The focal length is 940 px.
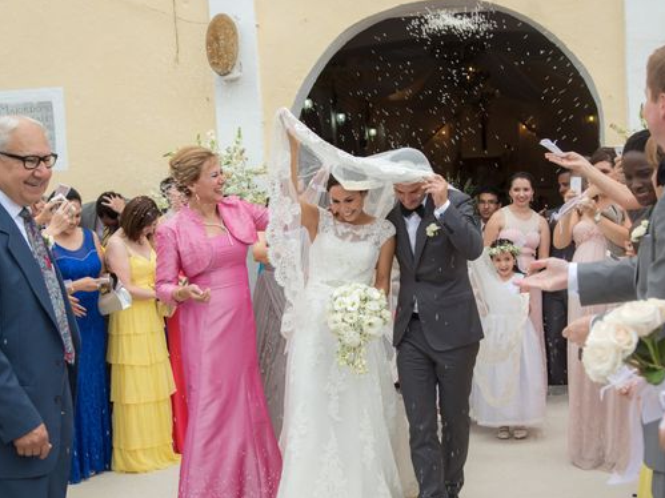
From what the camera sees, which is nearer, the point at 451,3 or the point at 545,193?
the point at 451,3

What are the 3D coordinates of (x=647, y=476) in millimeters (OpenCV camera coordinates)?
(1729, 1249, 5149)

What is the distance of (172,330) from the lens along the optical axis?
7.90 metres

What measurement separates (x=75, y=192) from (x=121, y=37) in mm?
2119

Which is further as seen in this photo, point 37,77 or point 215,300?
point 37,77

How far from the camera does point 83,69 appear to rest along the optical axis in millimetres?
9707

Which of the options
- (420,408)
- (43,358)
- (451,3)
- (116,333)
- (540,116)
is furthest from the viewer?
(540,116)

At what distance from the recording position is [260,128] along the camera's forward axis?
31.0 ft

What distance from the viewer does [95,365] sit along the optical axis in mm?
7288

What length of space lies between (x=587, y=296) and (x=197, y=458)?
2931 mm

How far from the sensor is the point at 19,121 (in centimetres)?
378

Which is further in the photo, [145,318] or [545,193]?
[545,193]

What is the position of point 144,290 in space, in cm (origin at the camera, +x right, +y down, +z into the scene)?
(-147, 33, 735)

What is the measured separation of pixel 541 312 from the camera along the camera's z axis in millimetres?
8911

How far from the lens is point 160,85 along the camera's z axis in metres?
9.62

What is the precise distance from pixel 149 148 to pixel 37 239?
234 inches

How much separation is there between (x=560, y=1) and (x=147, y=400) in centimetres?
540

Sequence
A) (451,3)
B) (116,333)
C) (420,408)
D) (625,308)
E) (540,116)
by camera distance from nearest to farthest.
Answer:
(625,308) < (420,408) < (116,333) < (451,3) < (540,116)

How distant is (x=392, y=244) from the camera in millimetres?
5533

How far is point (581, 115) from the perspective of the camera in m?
18.3

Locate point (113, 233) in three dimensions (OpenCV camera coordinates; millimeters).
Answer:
(-1842, -129, 7918)

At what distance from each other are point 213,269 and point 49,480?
6.87 feet

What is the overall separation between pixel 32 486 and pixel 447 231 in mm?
2648
